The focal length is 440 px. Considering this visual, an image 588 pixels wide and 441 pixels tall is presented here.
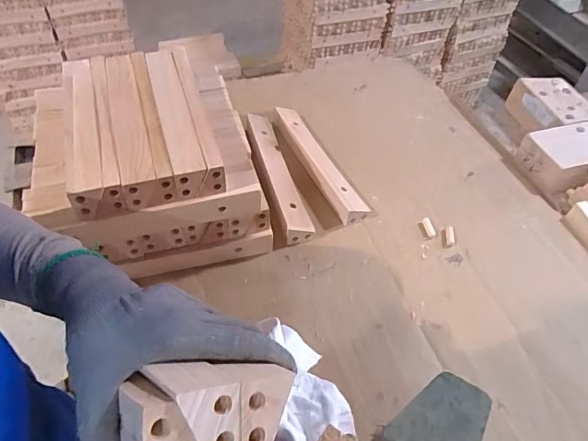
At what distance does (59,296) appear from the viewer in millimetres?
278

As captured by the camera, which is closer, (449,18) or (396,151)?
(396,151)

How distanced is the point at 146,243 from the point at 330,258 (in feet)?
0.760

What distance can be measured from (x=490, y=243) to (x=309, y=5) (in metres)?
1.040

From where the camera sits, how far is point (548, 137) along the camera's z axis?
2.234ft

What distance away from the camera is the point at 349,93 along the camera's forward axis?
0.830 m

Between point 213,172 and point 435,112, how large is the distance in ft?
1.563

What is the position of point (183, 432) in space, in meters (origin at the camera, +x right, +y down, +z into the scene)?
(-0.054, 0.103, 0.213)

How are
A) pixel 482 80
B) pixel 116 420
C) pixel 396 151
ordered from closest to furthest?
1. pixel 116 420
2. pixel 396 151
3. pixel 482 80

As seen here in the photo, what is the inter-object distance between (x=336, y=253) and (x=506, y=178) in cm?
31.1

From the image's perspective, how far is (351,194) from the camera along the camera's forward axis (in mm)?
629

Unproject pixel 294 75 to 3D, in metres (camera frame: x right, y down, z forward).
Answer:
(0.001, -0.274, 0.832)

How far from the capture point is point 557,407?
479 millimetres

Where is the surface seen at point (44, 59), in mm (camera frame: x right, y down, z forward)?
(-910, -586, 1580)

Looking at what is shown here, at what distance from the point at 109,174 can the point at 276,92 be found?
45.0 centimetres

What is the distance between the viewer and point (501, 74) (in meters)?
2.144

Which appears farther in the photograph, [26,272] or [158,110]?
[158,110]

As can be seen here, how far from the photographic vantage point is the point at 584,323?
538mm

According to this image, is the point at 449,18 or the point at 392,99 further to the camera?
the point at 449,18

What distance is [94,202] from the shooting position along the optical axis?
1.446 feet

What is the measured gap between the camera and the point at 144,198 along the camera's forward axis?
18.04 inches

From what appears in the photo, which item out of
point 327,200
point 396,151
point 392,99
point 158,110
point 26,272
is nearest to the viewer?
point 26,272

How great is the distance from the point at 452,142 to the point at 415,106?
0.102 m
